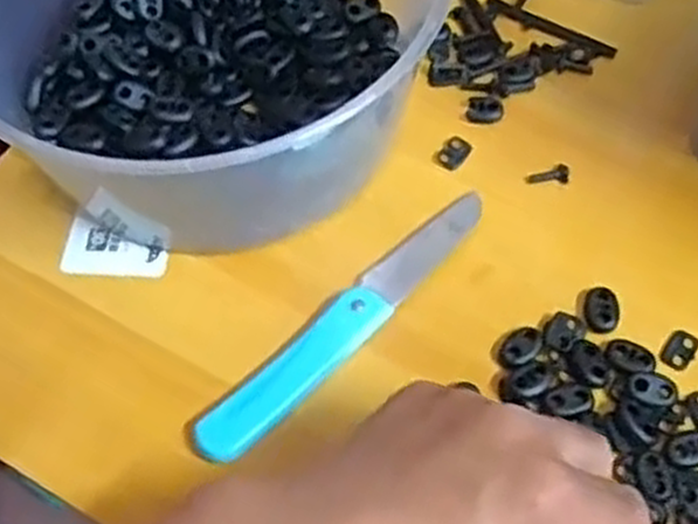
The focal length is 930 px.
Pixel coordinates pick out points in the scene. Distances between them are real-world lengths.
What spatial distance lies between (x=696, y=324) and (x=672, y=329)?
0.037 feet

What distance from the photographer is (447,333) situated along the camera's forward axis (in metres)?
0.41

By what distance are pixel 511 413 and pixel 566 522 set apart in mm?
38

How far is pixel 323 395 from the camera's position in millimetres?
395

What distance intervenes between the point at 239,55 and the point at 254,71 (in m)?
0.01

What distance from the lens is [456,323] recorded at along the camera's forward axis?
0.41m

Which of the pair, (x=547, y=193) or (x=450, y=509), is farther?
(x=547, y=193)

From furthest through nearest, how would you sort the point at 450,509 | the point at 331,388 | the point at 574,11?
1. the point at 574,11
2. the point at 331,388
3. the point at 450,509

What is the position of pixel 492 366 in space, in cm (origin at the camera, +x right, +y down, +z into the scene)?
(6.3, 4.6, 40.4)

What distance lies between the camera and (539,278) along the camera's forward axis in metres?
0.42

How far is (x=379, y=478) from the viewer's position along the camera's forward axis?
292 mm

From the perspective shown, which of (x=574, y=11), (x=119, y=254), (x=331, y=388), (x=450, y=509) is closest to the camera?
(x=450, y=509)

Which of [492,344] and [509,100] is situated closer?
[492,344]

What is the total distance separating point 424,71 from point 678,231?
15.2cm

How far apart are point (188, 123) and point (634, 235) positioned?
217mm

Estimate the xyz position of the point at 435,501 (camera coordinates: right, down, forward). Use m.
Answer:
(0.027, 0.074, 0.287)

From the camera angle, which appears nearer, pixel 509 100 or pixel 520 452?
pixel 520 452

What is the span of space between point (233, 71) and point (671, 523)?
0.30 m

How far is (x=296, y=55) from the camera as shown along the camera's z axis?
47.7cm

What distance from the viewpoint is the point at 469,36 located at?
0.50 m

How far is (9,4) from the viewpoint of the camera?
0.46m

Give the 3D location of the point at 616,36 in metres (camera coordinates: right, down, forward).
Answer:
(0.144, -0.121, 0.495)

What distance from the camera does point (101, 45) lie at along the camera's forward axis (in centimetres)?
48.2
